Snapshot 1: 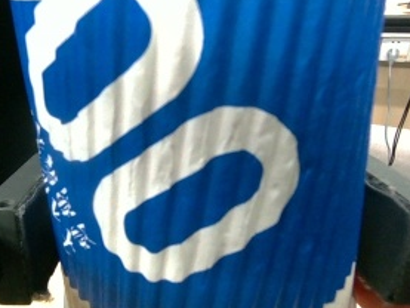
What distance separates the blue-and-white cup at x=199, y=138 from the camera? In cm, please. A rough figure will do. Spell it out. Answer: Five centimetres.
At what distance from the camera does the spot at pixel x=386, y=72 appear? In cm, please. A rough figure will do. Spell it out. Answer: One hundred twenty-six centimetres.
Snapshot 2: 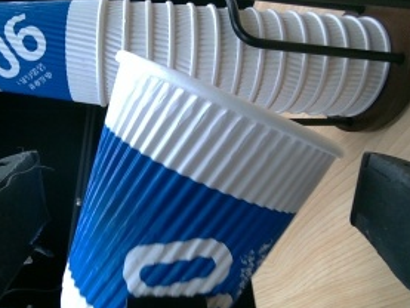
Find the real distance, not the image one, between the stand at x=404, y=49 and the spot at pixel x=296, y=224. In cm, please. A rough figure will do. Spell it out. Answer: Twenty-two centimetres.
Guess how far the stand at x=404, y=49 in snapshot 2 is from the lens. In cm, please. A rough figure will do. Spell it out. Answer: Twenty-three centimetres.
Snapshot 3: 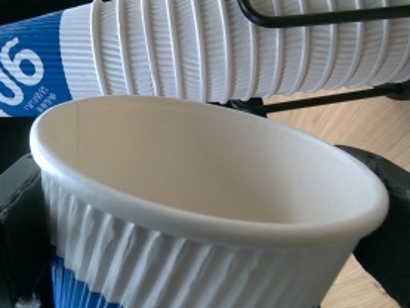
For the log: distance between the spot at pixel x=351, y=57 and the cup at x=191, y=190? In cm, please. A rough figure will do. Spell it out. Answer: Fourteen centimetres.
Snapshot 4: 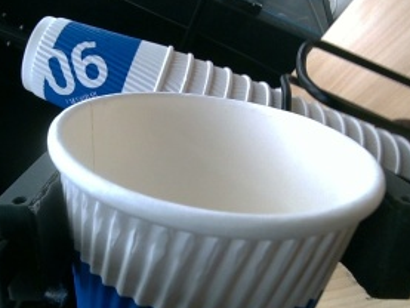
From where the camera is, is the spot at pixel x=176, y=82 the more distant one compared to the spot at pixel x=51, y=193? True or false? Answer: True.
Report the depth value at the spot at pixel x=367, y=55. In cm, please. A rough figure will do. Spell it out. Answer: Thirty-eight centimetres.
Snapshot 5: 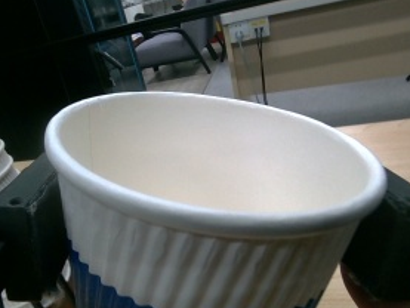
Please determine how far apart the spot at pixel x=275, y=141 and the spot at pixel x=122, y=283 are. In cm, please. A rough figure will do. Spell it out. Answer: Eight centimetres.
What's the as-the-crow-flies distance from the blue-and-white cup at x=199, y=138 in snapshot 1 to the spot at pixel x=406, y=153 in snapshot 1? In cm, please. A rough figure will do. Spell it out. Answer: Two hundred five centimetres.
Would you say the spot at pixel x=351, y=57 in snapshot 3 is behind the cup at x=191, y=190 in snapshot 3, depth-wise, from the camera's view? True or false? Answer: True.
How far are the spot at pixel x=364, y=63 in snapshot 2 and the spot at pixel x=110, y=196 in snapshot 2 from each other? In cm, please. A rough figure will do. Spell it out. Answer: Twenty-two centimetres.
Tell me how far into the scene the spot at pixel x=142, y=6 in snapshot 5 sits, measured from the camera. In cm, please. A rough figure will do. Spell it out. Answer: Four hundred eleven centimetres.
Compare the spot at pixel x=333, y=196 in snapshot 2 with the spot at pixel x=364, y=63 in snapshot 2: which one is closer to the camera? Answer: The spot at pixel x=364, y=63 in snapshot 2.
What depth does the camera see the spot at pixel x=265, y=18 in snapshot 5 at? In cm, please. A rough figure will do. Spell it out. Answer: One hundred thirty-eight centimetres.
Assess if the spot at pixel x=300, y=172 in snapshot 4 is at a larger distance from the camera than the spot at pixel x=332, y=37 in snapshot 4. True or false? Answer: False.
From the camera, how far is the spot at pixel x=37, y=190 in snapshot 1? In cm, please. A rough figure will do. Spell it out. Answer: Seven centimetres.
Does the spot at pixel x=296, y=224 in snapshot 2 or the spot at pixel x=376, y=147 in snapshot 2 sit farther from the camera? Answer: The spot at pixel x=296, y=224 in snapshot 2.
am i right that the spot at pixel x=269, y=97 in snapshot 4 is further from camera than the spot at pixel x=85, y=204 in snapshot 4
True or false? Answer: True.
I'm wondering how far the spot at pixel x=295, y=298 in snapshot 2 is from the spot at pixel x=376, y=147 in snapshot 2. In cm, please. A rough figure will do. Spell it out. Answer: Twenty-one centimetres.
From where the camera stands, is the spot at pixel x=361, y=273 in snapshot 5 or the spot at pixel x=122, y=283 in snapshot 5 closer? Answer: The spot at pixel x=122, y=283 in snapshot 5.
